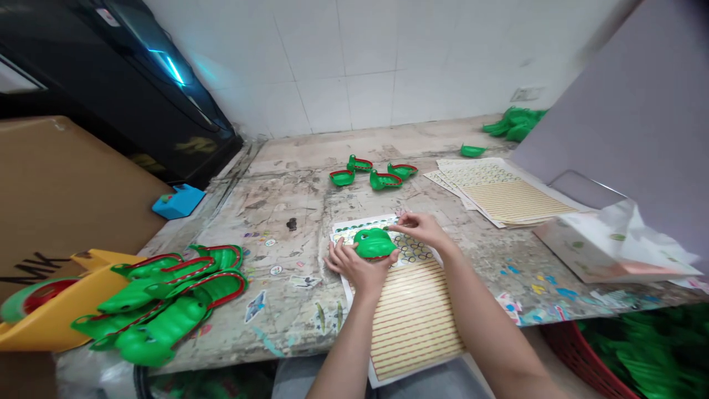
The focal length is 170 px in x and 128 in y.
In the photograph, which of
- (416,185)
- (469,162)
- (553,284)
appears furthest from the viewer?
(469,162)

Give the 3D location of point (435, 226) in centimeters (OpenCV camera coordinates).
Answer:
(15.6, 6.3, 32.8)

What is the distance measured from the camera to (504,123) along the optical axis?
85.2 cm

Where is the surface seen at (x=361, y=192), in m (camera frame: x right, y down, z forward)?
(0.028, -0.041, 0.579)

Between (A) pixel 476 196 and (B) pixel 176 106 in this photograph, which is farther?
(B) pixel 176 106

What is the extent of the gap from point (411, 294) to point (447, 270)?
0.092m

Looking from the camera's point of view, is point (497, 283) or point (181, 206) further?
point (181, 206)

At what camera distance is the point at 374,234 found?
1.249 ft

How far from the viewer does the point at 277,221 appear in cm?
51.4

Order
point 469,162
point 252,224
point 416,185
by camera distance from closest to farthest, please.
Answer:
point 252,224
point 416,185
point 469,162

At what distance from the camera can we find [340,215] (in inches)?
19.86

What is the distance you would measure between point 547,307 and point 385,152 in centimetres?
76.9

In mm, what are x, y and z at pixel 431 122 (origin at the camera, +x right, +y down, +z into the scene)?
(500, -668, 1105)

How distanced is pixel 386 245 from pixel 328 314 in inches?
7.63

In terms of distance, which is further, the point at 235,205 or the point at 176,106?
the point at 176,106

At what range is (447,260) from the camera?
11.58 inches

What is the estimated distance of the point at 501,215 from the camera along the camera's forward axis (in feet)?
1.474

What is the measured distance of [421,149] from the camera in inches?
31.72

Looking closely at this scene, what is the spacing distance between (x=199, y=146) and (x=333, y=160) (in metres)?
0.677

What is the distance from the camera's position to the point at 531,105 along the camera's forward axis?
1054mm

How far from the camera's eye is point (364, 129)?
1.118m

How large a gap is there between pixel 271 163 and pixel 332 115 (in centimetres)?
55.0

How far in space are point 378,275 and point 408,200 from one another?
1.030 ft
